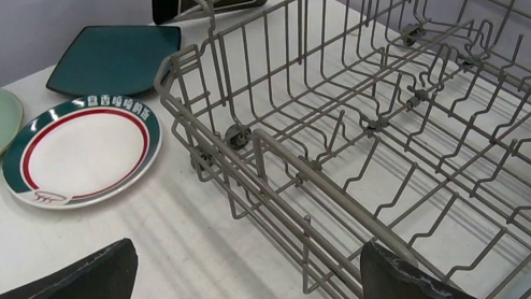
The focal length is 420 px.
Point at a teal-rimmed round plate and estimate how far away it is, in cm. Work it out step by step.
Pixel: (90, 145)
Edges: (4, 178), (159, 126)
Size in the image = √((159 − 4)² + (178 − 126)²) = 163 px
Physical size ≈ 19.8 cm
Distance from the camera = focal length × physical size ÷ size in the image = 420 × 19.8 ÷ 163 = 51.0 cm
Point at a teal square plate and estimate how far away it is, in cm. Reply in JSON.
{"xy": [110, 59], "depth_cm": 64.9}
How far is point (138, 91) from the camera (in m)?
0.595
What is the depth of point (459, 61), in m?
0.598
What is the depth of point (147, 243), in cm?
46.7
